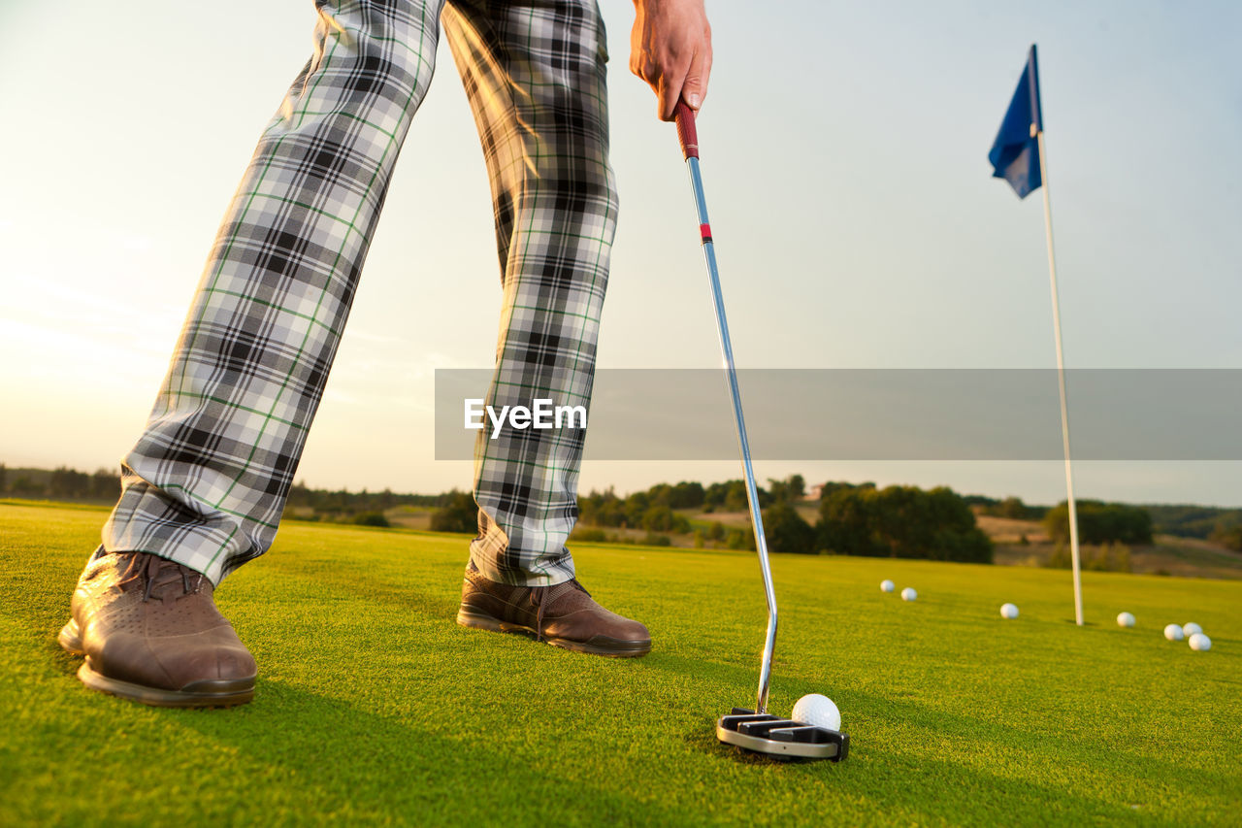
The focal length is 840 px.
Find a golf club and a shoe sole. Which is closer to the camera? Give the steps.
Golf club: at (759, 717), depth ≈ 78.3 cm
Shoe sole: at (564, 645), depth ≈ 114.2 cm
Comparison: 78.3 < 114.2
Closer to the camera: golf club
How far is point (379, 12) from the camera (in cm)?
97.2
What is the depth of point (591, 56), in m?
1.312
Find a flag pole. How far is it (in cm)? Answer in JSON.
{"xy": [1061, 378], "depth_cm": 251.1}
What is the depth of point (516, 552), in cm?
121.5
